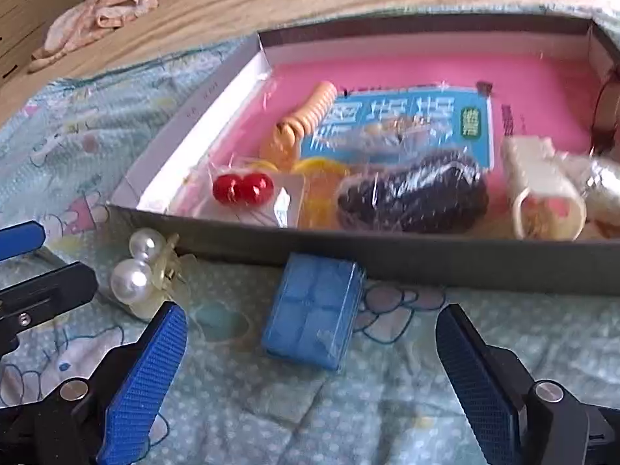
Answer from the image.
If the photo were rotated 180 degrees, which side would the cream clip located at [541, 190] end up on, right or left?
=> left
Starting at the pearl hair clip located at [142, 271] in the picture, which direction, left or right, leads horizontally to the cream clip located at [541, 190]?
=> right
